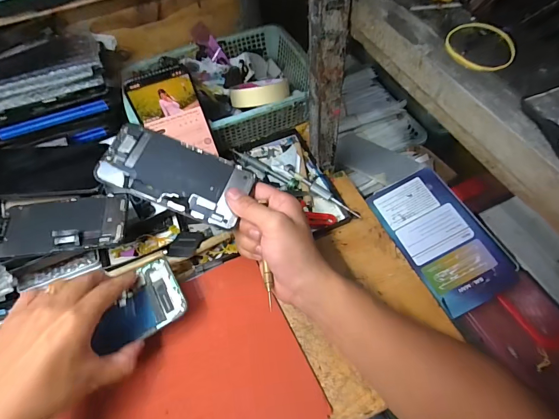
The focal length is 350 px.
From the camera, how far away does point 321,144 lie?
0.455 m

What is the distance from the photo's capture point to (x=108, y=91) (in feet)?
1.602

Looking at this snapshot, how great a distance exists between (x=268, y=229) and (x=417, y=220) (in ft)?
0.734

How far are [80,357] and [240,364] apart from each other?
15.1 cm

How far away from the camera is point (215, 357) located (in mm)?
369

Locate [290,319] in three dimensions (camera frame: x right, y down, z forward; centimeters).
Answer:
(1.3, 12.6, 38.9)

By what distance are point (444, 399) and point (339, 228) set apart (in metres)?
0.219

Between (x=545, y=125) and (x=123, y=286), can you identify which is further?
(x=123, y=286)

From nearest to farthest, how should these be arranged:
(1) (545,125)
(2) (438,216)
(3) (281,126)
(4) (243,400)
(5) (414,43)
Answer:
1. (1) (545,125)
2. (5) (414,43)
3. (4) (243,400)
4. (2) (438,216)
5. (3) (281,126)

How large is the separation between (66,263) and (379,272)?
1.255 feet

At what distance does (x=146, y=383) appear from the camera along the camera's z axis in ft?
1.178

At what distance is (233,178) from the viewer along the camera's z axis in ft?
1.180

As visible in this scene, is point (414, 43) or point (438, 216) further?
point (438, 216)

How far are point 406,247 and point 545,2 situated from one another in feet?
0.900

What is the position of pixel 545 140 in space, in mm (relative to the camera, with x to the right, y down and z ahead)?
(162, -42, 206)

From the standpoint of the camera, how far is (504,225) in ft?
1.434

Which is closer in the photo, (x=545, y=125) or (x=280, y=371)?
(x=545, y=125)

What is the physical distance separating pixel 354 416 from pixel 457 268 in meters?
0.207

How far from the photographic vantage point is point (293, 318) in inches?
15.31

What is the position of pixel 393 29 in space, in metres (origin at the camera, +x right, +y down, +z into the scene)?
(0.093, -0.146, 0.282)

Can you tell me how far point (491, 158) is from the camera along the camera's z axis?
0.786 feet

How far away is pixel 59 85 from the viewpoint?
1.468 ft

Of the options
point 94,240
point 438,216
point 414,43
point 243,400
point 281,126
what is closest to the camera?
point 414,43
